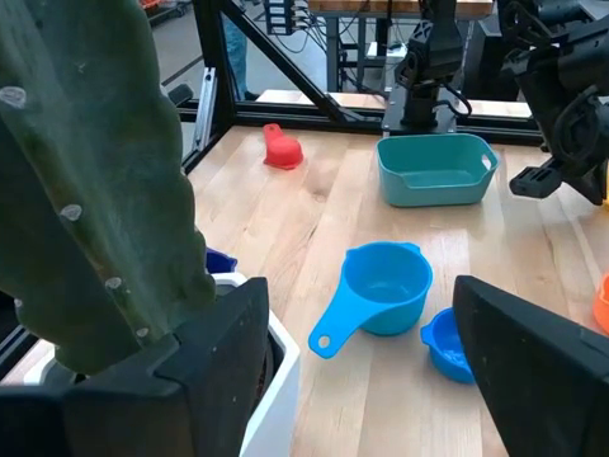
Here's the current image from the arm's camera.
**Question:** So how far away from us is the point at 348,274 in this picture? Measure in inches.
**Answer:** 15.4 inches

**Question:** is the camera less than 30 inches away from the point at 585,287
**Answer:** yep

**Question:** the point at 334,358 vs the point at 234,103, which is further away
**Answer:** the point at 234,103

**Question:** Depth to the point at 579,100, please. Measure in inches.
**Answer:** 16.1 inches

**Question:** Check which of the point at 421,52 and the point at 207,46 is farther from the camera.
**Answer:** the point at 207,46

